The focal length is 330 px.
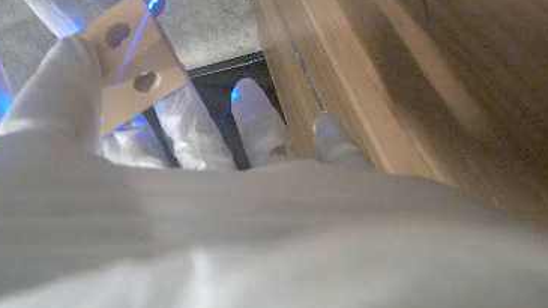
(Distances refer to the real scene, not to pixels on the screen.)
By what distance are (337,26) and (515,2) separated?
0.580 ft

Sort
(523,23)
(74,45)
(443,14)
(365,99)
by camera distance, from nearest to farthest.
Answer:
1. (74,45)
2. (523,23)
3. (443,14)
4. (365,99)

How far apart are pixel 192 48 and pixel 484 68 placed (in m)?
0.824

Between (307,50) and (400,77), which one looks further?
(307,50)

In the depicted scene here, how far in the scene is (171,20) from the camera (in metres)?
0.799

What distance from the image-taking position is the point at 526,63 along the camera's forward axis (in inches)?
4.99

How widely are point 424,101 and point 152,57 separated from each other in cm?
14.1

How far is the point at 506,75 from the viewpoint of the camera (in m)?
0.136

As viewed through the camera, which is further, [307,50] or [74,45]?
[307,50]

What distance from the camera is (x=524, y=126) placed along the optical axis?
0.134 metres

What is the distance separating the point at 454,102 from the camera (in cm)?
16.8

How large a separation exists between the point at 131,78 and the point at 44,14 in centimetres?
7.7

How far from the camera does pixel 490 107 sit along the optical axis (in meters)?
0.147

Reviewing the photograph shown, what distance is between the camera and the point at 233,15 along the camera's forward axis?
0.844 m

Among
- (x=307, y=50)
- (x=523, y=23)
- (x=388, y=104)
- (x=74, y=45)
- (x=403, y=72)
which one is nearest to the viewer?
(x=74, y=45)

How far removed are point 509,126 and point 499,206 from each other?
0.033 m

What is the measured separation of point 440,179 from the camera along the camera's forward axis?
0.195 m

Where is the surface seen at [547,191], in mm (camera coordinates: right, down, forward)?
(89, 11, 132)

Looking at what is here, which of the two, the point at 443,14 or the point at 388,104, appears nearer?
the point at 443,14

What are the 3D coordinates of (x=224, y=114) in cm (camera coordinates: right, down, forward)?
(-12.3, -8.6, 78.6)

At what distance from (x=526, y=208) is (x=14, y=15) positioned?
0.910 meters

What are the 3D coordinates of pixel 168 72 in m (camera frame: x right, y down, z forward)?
(-0.044, -0.031, 0.132)

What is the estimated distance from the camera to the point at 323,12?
0.318m
